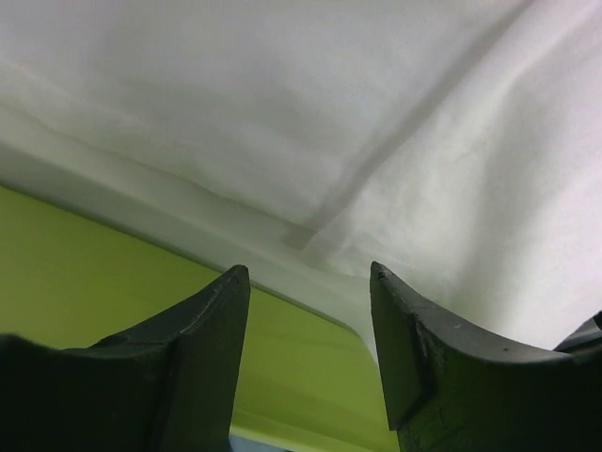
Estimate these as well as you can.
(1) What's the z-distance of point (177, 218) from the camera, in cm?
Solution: 17.2
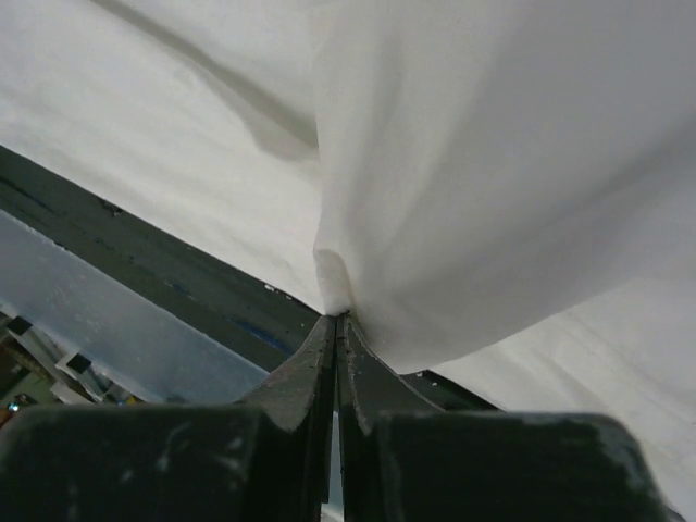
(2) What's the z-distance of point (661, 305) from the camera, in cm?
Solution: 13.8
